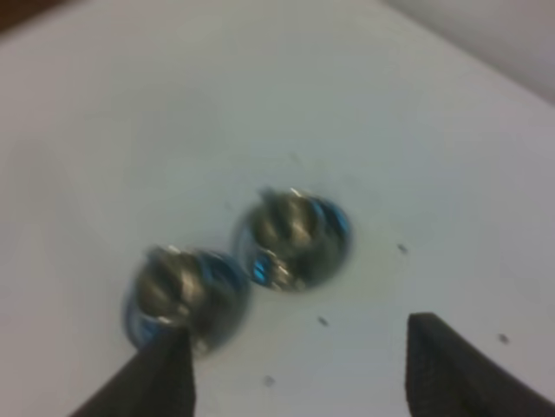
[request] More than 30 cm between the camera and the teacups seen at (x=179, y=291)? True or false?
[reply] True
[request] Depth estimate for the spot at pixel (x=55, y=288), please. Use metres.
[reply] ~0.44 m
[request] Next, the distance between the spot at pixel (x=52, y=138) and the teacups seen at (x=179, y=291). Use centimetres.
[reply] ~25 cm
